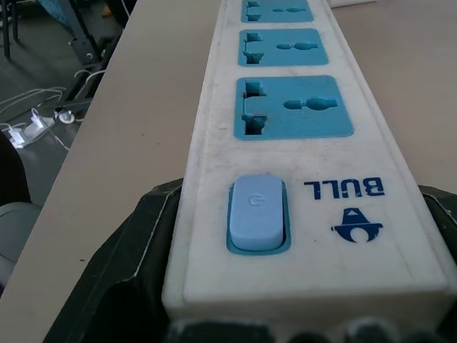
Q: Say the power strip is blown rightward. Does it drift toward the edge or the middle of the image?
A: The edge.
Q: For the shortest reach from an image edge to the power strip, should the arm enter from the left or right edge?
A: Right.
